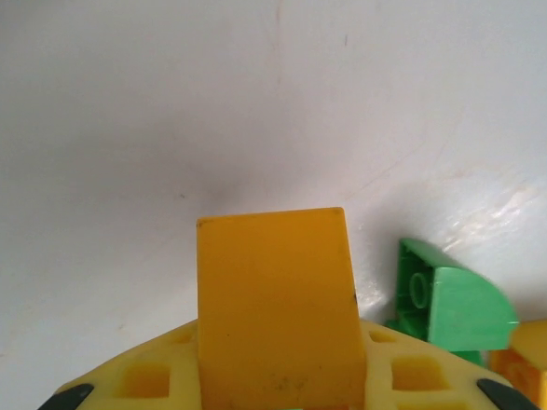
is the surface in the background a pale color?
yes, it's whitish grey
The orange brick near 278,310 is how far from the camera in centimetres? Number only.
6.8
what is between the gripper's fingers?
an orange block
How far is the orange brick near 278,310 located from the point at 30,54 in centimetres? Number only.
12.5
How far does the camera sit from the point at 426,137 in centimetres? Number only.
13.8
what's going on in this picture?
a yellow gripper is holding an orange block above a scuffed white surface, with a green piece and another orange-yellow piece off to the right.
